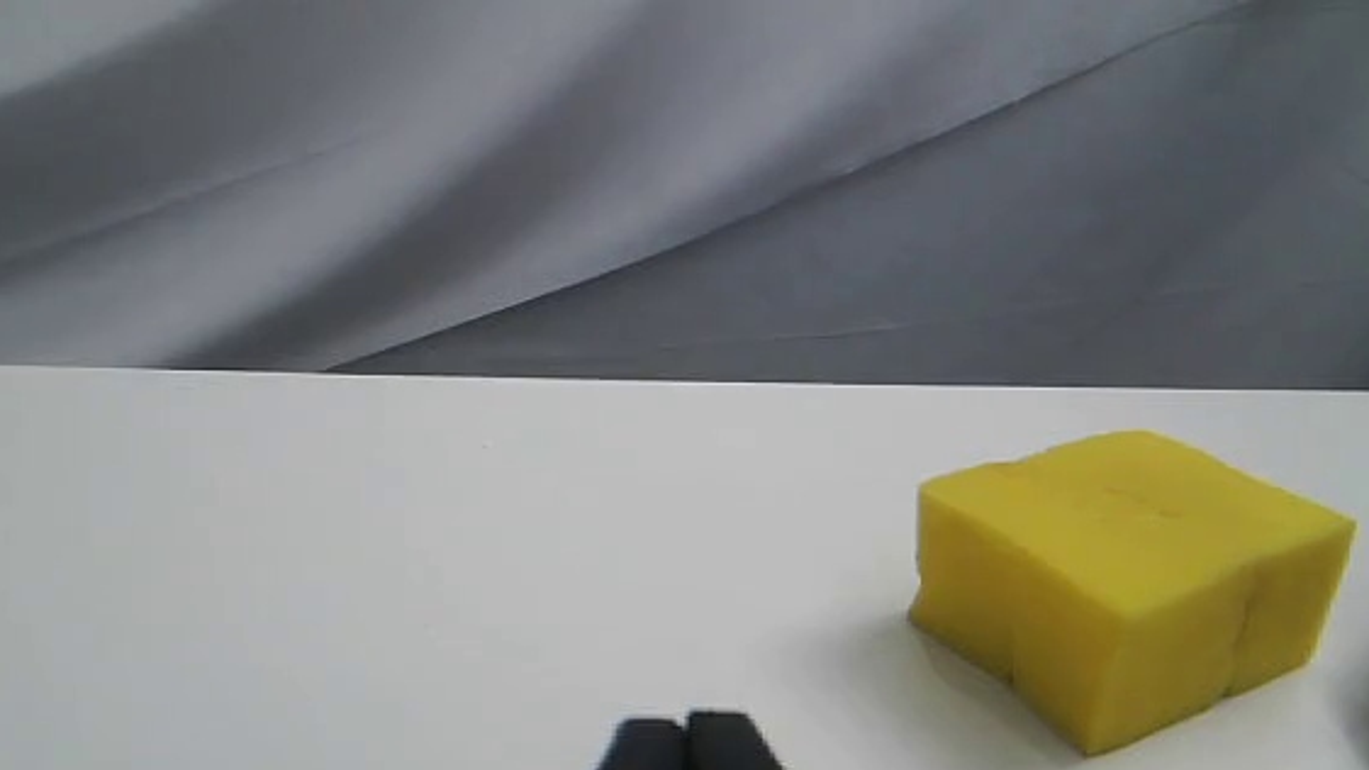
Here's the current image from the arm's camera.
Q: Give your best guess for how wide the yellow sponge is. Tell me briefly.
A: The yellow sponge is approximately 15.3 centimeters in width.
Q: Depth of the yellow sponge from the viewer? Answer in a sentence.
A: The distance from the camera to the yellow sponge comes out to 39.2 centimeters.
